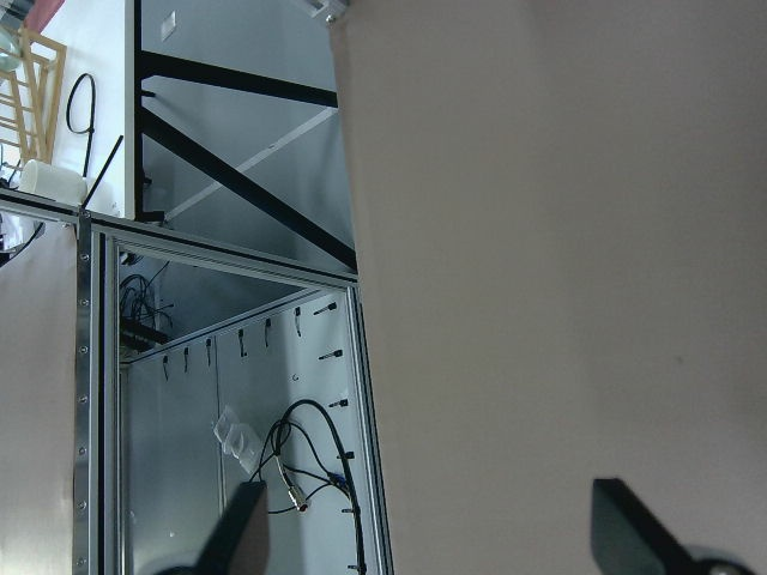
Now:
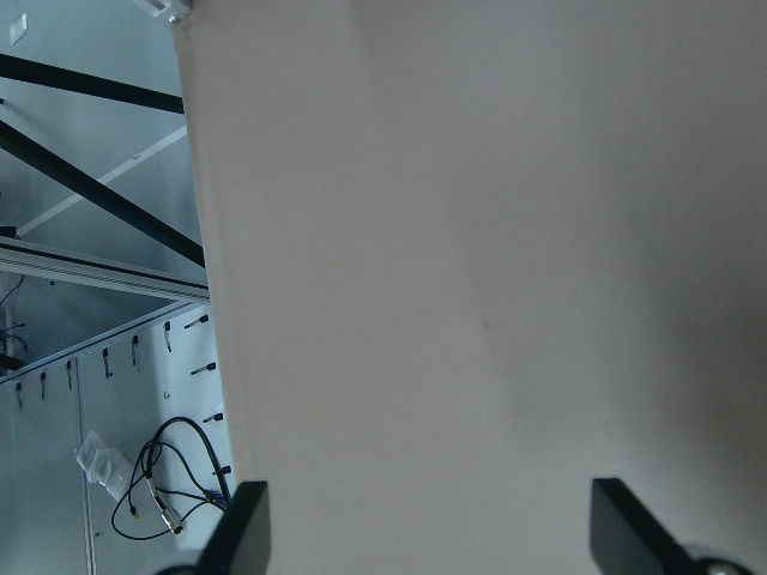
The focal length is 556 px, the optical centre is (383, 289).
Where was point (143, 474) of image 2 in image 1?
[273, 452]
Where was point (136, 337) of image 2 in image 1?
[268, 320]
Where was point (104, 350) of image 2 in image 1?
[240, 330]
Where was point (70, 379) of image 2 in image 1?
[209, 355]
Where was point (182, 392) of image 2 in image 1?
[310, 376]
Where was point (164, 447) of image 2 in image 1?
[293, 427]
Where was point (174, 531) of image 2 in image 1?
[299, 508]
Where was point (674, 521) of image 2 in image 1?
out of view
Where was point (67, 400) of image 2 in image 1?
[206, 376]
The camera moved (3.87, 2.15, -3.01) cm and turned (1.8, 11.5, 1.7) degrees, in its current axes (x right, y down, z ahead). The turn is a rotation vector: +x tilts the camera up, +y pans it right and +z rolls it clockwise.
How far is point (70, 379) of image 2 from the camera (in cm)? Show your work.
In image 1: (209, 355)
Lens distortion: small
With the camera's turn undone = (209, 355) rotated by (-1.8, -11.5, -1.7) degrees = (78, 387)
Shift in x = 78 - 70 = 8 px, too small to triangulate
Estimated depth ≈ 163.3 cm
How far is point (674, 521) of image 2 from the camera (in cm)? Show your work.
In image 1: out of view, so can't triangulate
Estimated depth ≈ 31.9 cm
